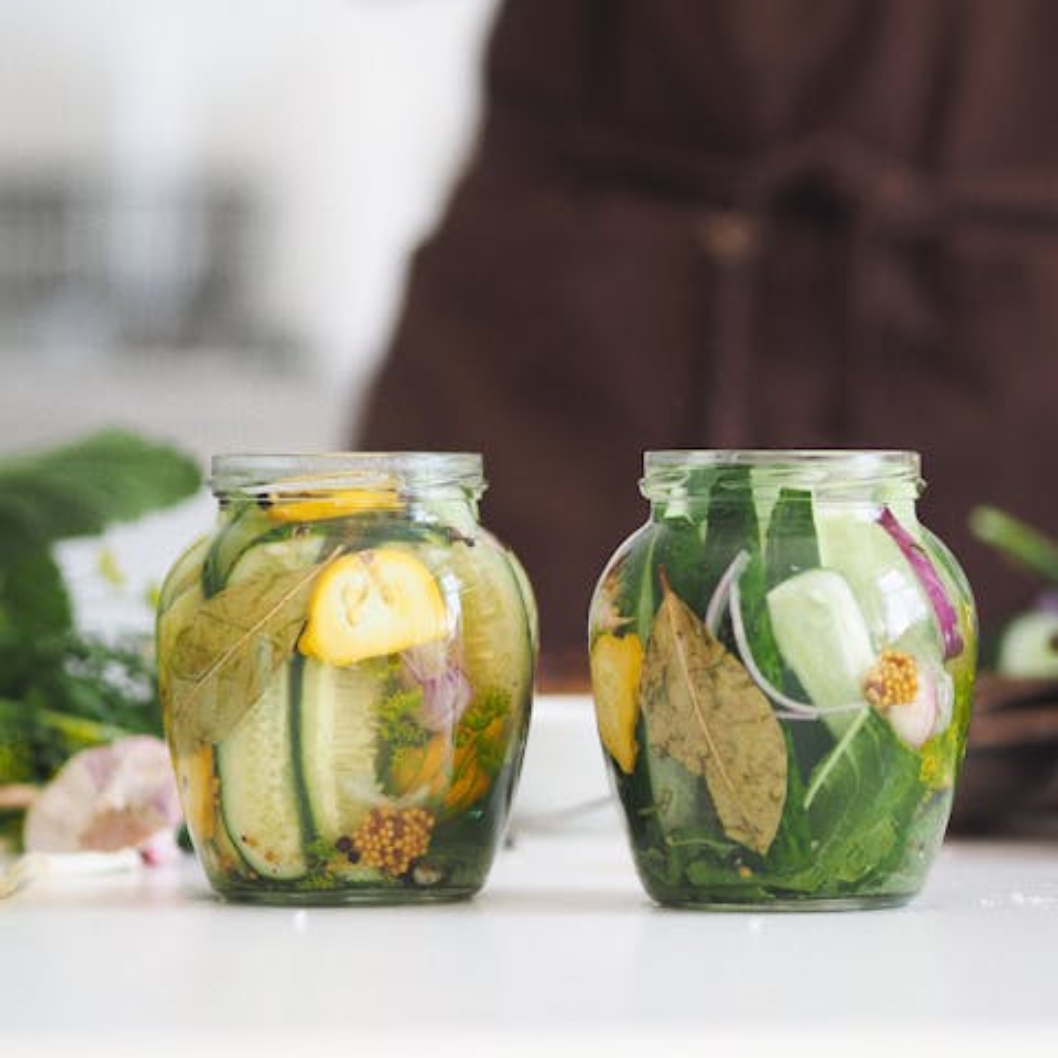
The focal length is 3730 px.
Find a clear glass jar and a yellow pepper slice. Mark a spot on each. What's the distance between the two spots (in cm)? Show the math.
Clear glass jar: at (781, 677), depth ≈ 101.2 cm
Yellow pepper slice: at (373, 607), depth ≈ 102.8 cm
Difference in the image plane ≈ 11.3 cm
Depth difference = 102.8 - 101.2 = 1.6 cm
Distance = sqrt(difference in the image plane^2 + depth difference^2) = sqrt(11.3^2 + 1.6^2) = 11.4 cm
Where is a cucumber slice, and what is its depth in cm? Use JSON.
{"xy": [263, 787], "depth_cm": 103.6}
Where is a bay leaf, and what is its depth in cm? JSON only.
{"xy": [715, 724], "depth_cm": 101.6}
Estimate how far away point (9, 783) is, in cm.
121.3
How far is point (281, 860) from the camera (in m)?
1.047
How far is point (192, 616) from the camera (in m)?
1.046
